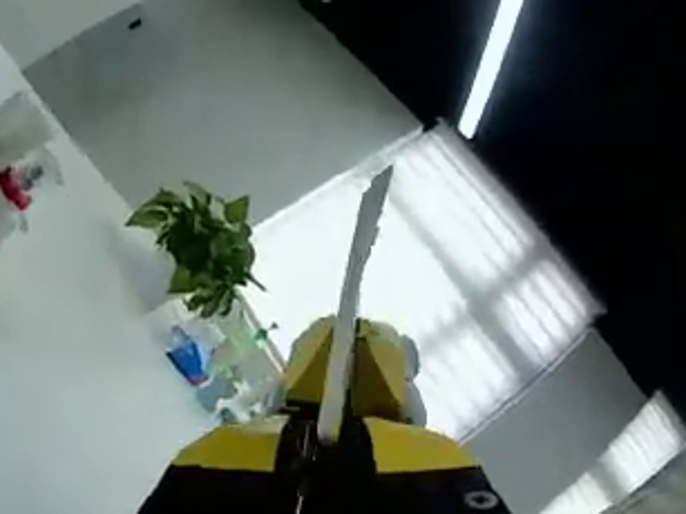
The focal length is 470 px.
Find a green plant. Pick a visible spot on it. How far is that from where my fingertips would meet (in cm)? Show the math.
Where the fingertips would meet: pixel (311, 386), depth: about 12.4 cm
Green plant: pixel (202, 229), depth: about 114.0 cm
Forward = object depth - fingertip depth = 114.0 - 12.4 = 101.6 cm
Right of the fingertips: about -28.9 cm
Down from the fingertips: about 1.0 cm
Distance = sqrt(forward^2 + right^2 + down^2) = sqrt(101.6^2 + (-28.9)^2 + 1.0^2) = 105.6 cm
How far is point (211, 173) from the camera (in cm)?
291.6
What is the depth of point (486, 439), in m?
2.331
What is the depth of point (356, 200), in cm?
291.7
